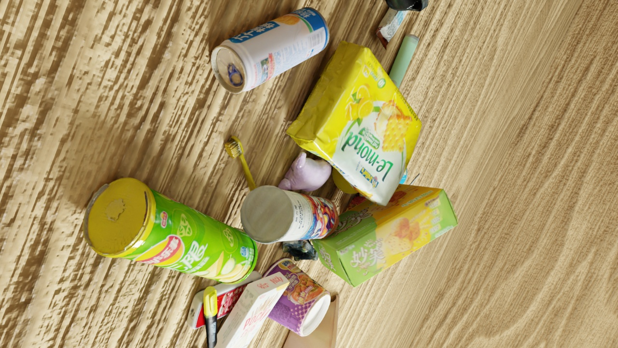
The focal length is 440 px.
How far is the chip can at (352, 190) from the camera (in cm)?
84.3
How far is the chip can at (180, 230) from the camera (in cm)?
47.8
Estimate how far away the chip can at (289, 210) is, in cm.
63.4
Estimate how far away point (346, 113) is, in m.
0.625
